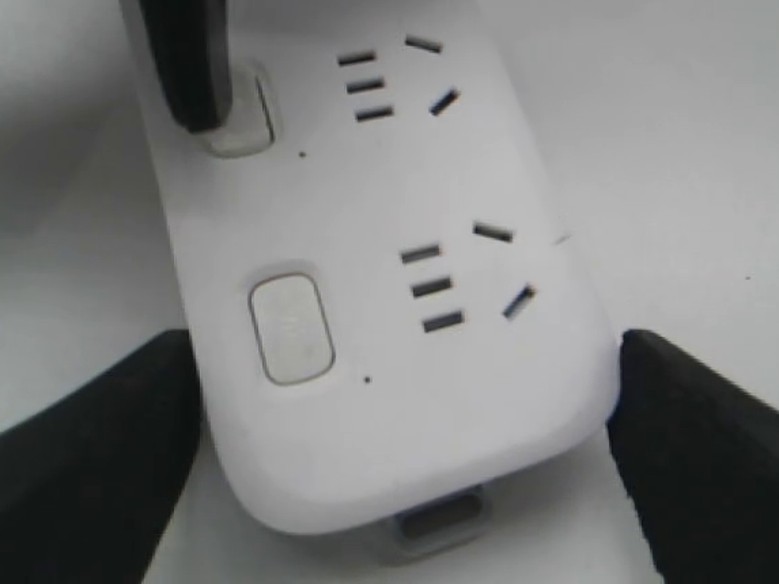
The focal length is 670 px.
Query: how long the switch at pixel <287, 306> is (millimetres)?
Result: Approximately 16mm.
